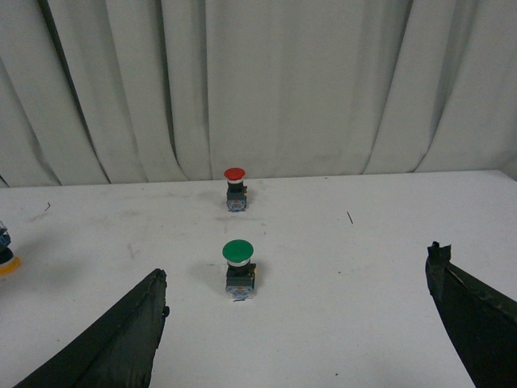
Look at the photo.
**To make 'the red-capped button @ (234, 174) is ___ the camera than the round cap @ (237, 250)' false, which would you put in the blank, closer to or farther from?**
closer to

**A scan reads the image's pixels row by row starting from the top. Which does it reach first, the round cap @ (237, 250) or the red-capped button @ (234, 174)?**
the red-capped button

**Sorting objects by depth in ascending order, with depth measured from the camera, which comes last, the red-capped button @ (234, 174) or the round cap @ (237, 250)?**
the red-capped button

